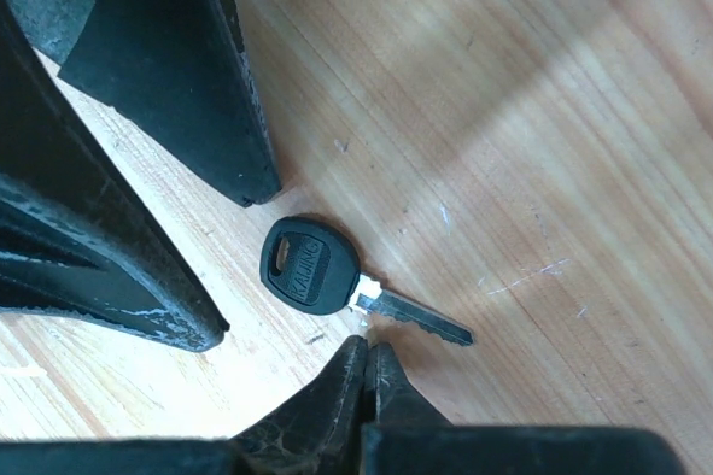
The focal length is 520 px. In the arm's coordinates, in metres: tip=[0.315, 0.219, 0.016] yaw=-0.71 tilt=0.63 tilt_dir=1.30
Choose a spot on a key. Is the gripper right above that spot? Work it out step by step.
Key: at (310, 271)
Where the gripper would land: (372, 344)
Gap right in the picture ≈ -0.017 m
Gap up in the picture ≈ 0.023 m
Picture right, in the arm's axes = (cos(yaw), sin(yaw)) = (cos(-0.71), sin(-0.71)) = (0.758, -0.652)
Picture up, in the arm's axes = (-sin(yaw), cos(yaw)) = (0.652, 0.758)
Move = gap right · picture right + gap up · picture up = -0.017 · (0.758, -0.652) + 0.023 · (0.652, 0.758) = (0.002, 0.029) m
Target = tip + move = (0.315, 0.219) + (0.002, 0.029) = (0.317, 0.248) m
Distance to move = √(0.002² + 0.029²) = 0.029 m
Lined up (within 0.02 m)? 0.029 ≥ 0.02, so no
